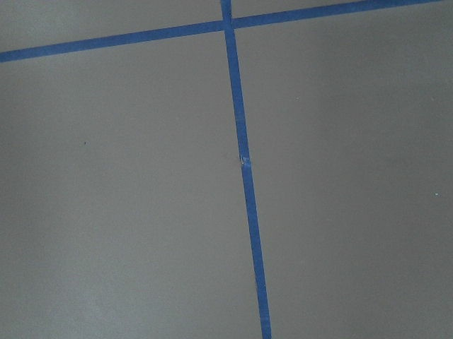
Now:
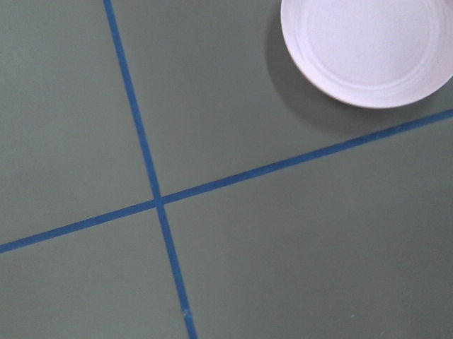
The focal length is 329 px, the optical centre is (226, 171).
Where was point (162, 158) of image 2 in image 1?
out of view
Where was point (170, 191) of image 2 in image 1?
[244, 12]
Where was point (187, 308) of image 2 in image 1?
[246, 156]
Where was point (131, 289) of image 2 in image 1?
[182, 126]
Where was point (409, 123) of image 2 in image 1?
out of view
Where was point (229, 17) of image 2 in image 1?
out of view
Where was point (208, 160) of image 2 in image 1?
out of view
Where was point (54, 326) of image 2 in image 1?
[88, 155]
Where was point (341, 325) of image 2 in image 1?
[418, 201]
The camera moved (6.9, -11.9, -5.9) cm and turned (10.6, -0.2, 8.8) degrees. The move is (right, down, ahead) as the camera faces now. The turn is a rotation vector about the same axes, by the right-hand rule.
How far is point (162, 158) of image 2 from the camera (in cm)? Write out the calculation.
Match in image 1: out of view, so can't triangulate
Estimated depth ≈ 40.8 cm
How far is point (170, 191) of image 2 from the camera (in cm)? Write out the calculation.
Match in image 1: (244, 12)
Lens distortion: small
Without the rotation = (244, 12) rotated by (-10.6, 0.2, -8.8) degrees = (225, 81)
Disparity in y = 81 - 191 = -110 px
Pixels from centre = 81 - 171 = -90 px
Depth = (focal length × move down - pixels from centre × move ahead) / disparity = (329 × (-11.9) - (-90) × (-5.9)) / (-110) = (-3915.1 - 531) / (-110) = -4446.1 / (-110) = 40.4 cm
